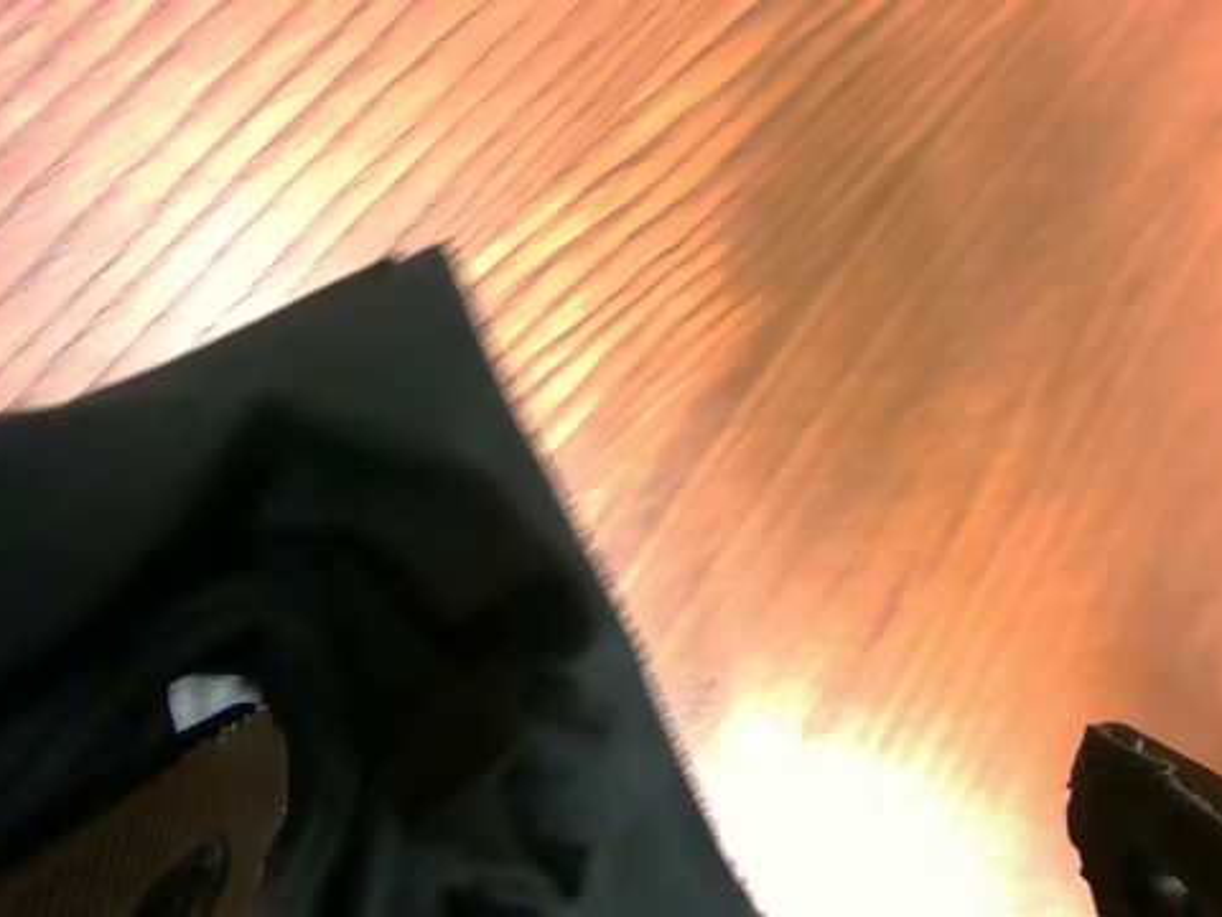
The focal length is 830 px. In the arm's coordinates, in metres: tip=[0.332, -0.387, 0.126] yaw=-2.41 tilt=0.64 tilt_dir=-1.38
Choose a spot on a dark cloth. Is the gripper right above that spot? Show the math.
Dark cloth: at (276, 520)
Spot straight below the gripper: (497, 626)
Offset right in the image ~ -0.054 m
Offset up in the image ~ 0.027 m
Image right, in the arm's axes = (cos(yaw), sin(yaw)) = (cos(-2.41), sin(-2.41)) = (-0.744, -0.668)
Image up, in the arm's axes = (-sin(yaw), cos(yaw)) = (0.668, -0.744)
Move = offset right * image right + offset up * image up = -0.054 * (-0.744, -0.668) + 0.027 * (0.668, -0.744) = (0.058, 0.016) m
New position = tip + move = (0.332, -0.387) + (0.058, 0.016) = (0.390, -0.371) m
Distance to move = sqrt(0.058**2 + 0.016**2) = 0.060 m
Lined up (within 0.02 m)? 0.060 >= 0.02, so no
